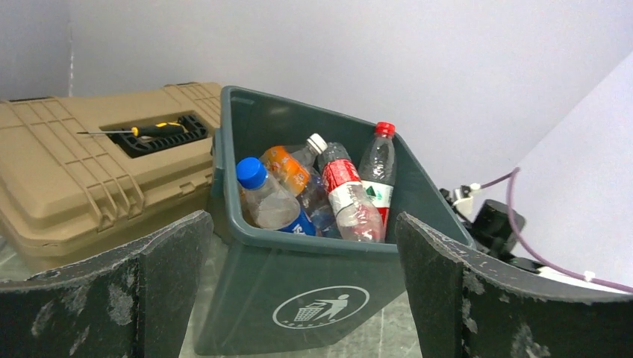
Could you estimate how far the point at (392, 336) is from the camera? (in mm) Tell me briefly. The estimated depth of the point at (392, 336) from the camera is 674mm.
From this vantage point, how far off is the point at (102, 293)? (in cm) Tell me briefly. The camera is separated from the point at (102, 293) by 7.3cm.
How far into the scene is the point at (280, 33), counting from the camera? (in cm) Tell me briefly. The point at (280, 33) appears at a camera distance of 67.5cm.
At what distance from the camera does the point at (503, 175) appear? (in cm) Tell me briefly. Looking through the camera, the point at (503, 175) is about 102.9cm away.
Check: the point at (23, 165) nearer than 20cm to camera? no
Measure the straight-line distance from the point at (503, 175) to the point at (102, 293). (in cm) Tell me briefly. Measured in 3D, the distance from the point at (503, 175) to the point at (102, 293) is 115.9cm.
